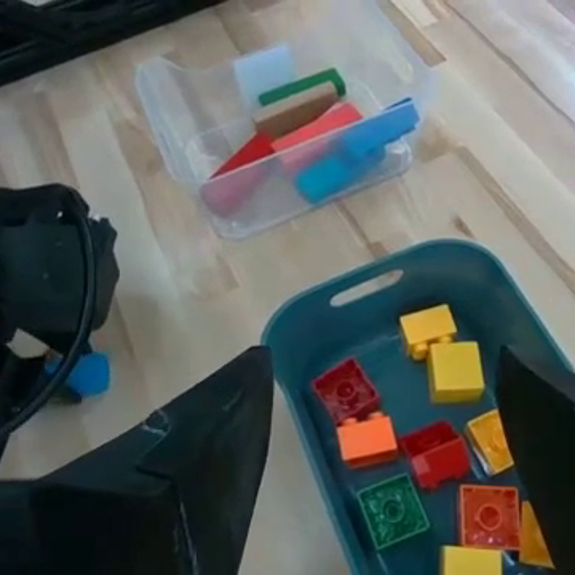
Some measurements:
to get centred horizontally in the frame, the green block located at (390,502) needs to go left.
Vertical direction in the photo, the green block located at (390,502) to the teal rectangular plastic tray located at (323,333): up.
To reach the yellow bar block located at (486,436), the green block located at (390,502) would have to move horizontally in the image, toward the right.
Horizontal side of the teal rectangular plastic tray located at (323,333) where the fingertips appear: right
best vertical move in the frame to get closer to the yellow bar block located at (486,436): down
